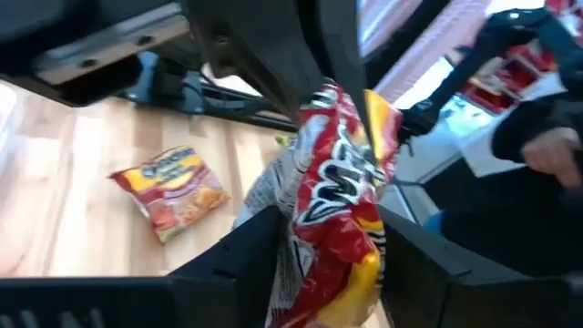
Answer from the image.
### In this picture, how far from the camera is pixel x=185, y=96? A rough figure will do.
55 centimeters

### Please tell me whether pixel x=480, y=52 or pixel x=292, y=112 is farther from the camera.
Pixel x=480, y=52

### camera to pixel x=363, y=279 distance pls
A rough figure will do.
8 centimeters

